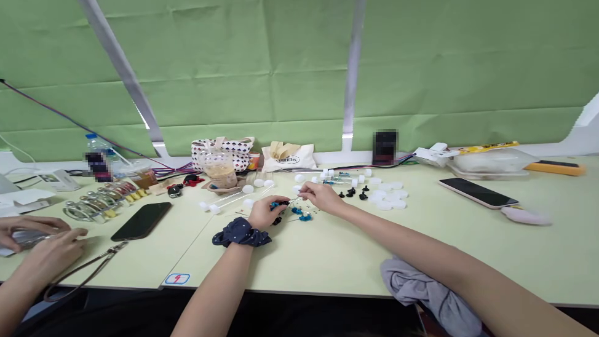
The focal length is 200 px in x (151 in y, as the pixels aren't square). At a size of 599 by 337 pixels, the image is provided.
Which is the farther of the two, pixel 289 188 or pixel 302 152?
pixel 302 152

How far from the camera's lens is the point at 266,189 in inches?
23.03

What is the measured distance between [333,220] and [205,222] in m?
0.319

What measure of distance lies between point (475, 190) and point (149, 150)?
3.729 feet

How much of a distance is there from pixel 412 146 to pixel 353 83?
354 mm

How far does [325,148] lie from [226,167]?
0.370 meters

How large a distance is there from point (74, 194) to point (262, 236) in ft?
2.871

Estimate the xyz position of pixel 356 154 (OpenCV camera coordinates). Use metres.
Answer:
(0.217, -0.067, 0.764)

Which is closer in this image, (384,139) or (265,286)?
(265,286)

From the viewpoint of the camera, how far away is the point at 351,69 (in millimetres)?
660

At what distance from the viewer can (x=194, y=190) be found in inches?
25.13

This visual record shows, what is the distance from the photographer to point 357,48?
0.632 m

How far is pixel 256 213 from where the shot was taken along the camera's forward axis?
400 millimetres

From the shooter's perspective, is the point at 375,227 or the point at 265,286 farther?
the point at 375,227

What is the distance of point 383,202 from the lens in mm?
504

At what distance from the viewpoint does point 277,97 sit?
68.2 cm

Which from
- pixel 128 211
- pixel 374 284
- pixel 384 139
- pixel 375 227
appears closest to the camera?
pixel 374 284

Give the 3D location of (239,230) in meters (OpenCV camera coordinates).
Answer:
(-0.109, 0.150, 0.339)

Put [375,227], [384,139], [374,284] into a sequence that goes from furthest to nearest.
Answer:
[384,139] > [375,227] > [374,284]

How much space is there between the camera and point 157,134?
2.731 ft

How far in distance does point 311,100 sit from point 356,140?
24.1 centimetres

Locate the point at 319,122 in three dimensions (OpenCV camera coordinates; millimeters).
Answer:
(70, -212, 721)

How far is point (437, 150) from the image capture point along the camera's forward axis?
2.255 ft
